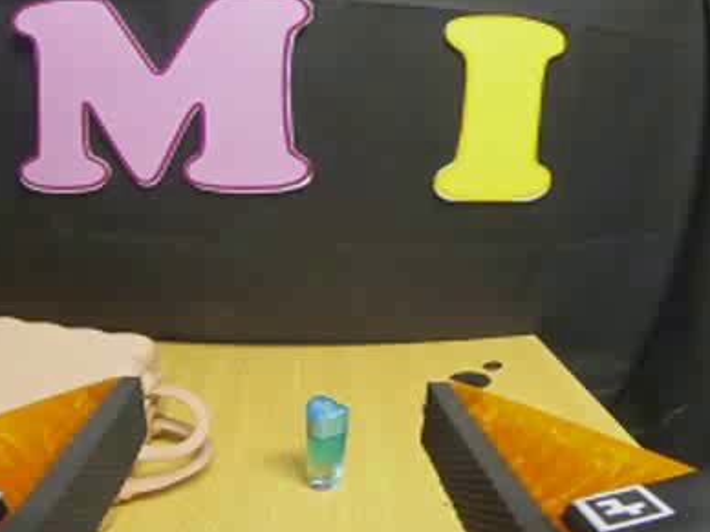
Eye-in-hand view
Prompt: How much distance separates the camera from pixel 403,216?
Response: 70 centimetres or so.

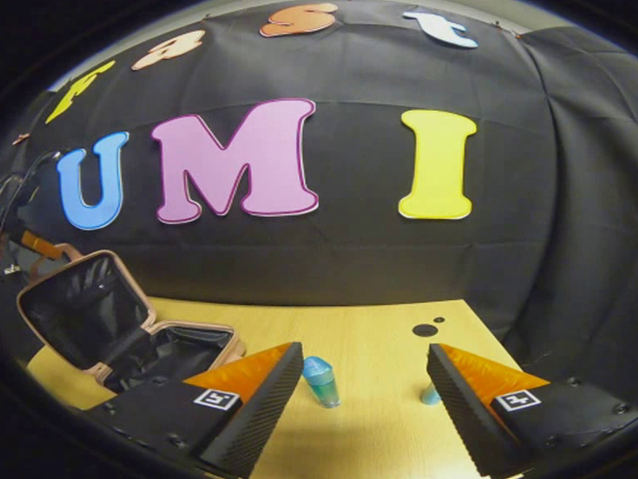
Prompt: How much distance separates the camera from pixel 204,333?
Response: 43 centimetres or so.

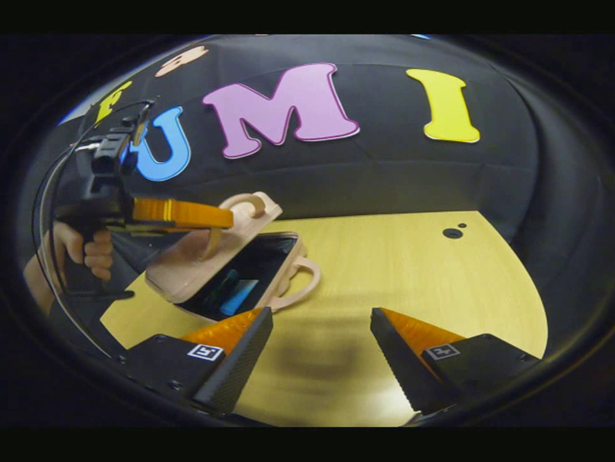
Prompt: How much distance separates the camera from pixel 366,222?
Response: 55 centimetres or so.

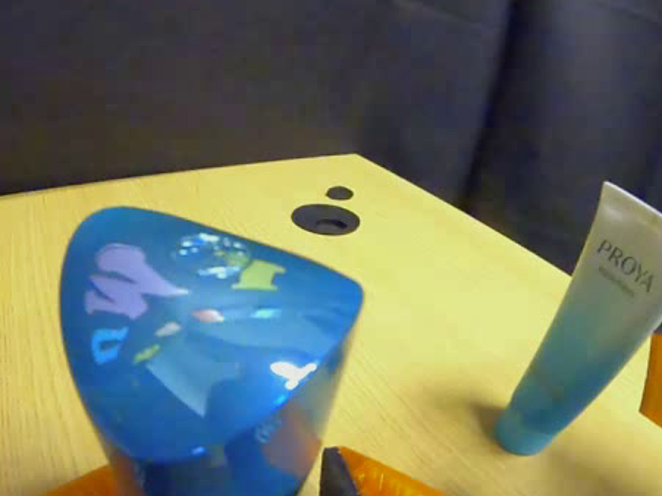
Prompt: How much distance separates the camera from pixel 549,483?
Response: 18 centimetres or so.

